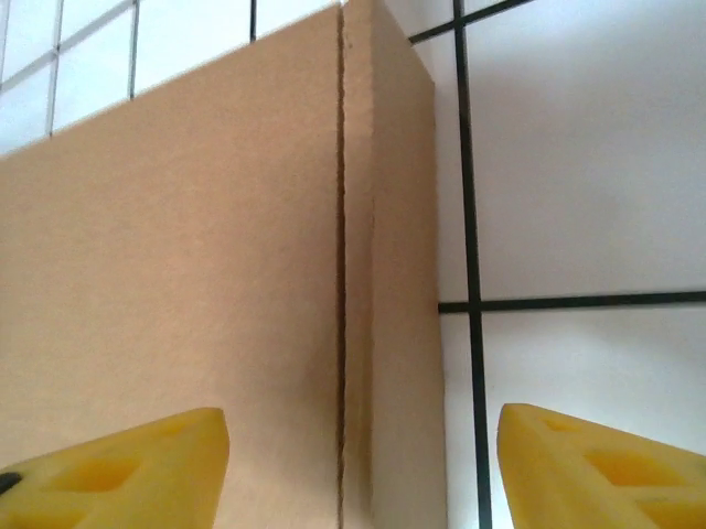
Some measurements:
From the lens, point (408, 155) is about 12.8 cm away.
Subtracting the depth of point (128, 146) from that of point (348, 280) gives -5.1 cm.
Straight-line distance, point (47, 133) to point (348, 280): 31.9 cm.
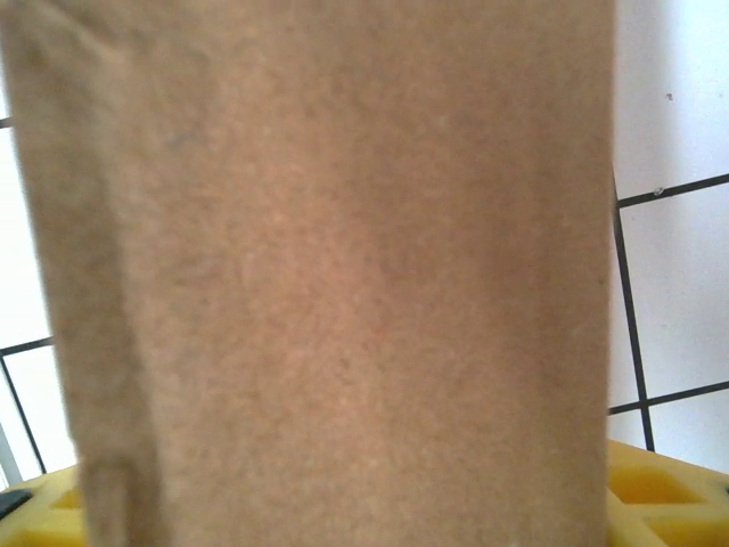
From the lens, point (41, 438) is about 22.2 cm away.
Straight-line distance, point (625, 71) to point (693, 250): 8.8 cm.
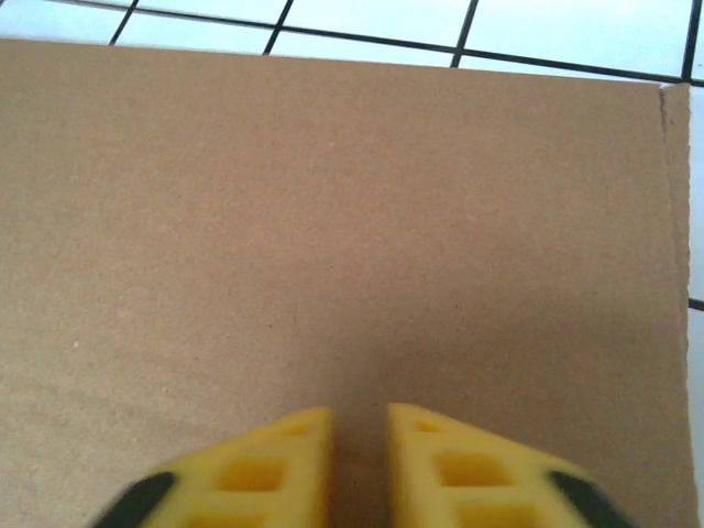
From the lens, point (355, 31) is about 22.7 cm away.
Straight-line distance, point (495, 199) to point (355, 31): 15.7 cm.
